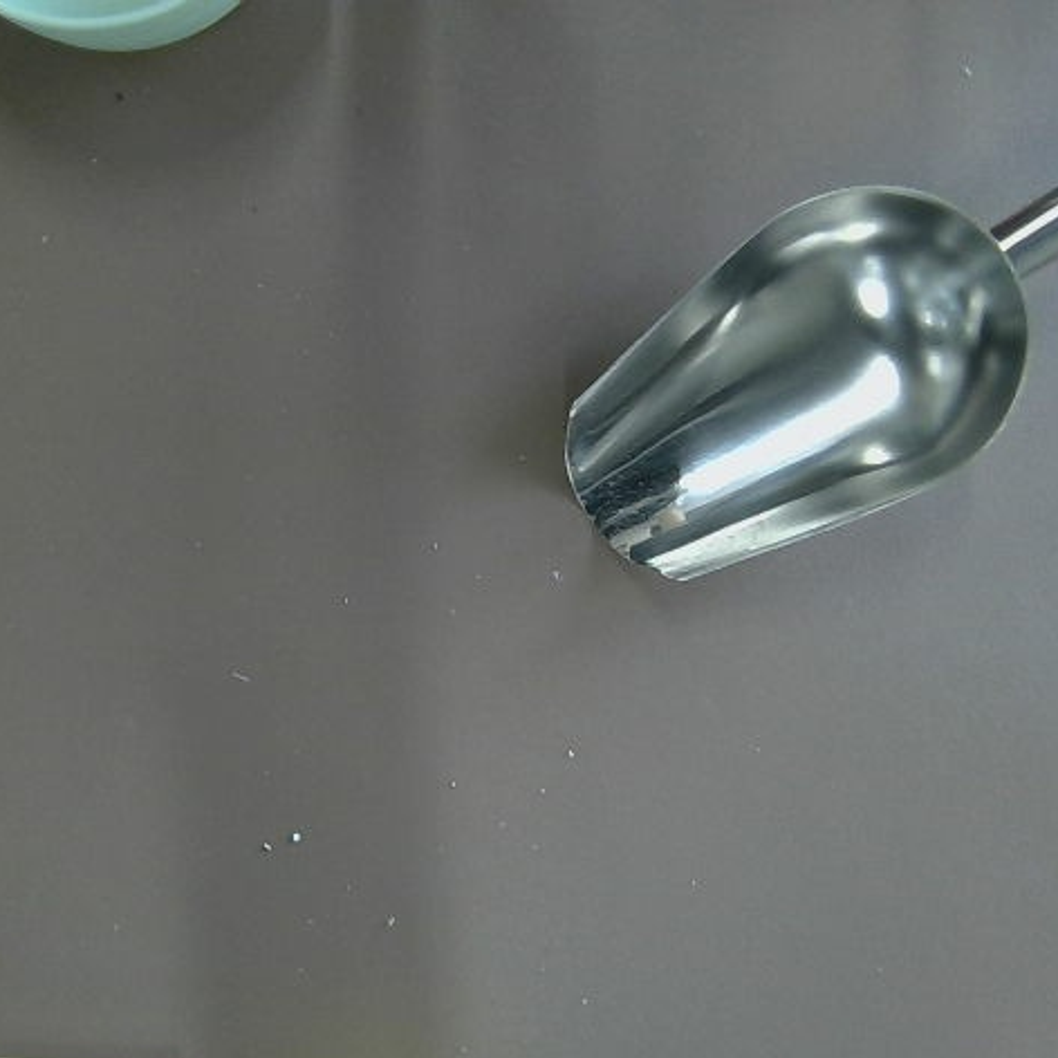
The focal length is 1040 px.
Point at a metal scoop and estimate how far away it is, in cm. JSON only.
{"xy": [841, 364], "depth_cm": 33.3}
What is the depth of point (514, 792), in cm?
36.5
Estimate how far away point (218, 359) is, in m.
0.37
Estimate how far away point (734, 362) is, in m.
0.34
